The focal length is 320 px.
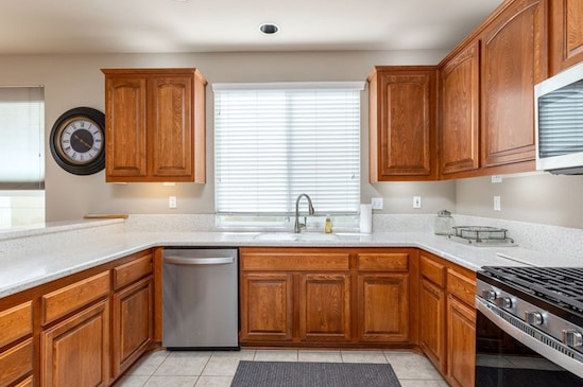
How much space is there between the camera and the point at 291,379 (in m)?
2.15

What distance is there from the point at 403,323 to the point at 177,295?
1777 mm

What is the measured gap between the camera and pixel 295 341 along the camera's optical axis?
2.52 meters

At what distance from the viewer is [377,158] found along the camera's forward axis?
9.37 feet

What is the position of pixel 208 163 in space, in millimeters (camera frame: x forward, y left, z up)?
(3204, 833, 297)

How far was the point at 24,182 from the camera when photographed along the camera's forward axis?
325cm

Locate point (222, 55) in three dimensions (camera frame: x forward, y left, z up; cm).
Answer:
(321, 69, 138)

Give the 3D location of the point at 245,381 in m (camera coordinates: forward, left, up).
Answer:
(2.13, 0.31, -1.27)

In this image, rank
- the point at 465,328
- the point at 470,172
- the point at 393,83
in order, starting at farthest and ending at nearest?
the point at 393,83, the point at 470,172, the point at 465,328

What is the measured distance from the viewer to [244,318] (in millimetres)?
2525

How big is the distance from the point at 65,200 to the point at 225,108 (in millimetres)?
1873

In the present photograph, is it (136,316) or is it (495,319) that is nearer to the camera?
(495,319)

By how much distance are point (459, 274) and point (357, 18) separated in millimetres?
2081

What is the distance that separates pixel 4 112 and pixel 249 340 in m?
3.35

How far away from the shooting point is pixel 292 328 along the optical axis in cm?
252

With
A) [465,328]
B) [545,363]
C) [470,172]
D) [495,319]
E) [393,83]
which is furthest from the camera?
[393,83]

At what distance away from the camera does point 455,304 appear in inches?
74.3

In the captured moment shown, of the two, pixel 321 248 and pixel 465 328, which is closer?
pixel 465 328

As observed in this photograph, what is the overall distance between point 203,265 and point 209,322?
455 millimetres

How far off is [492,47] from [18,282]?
2.82m

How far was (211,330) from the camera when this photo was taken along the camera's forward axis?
2484mm

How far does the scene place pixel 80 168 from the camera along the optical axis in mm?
3208

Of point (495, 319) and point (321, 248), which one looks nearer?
point (495, 319)
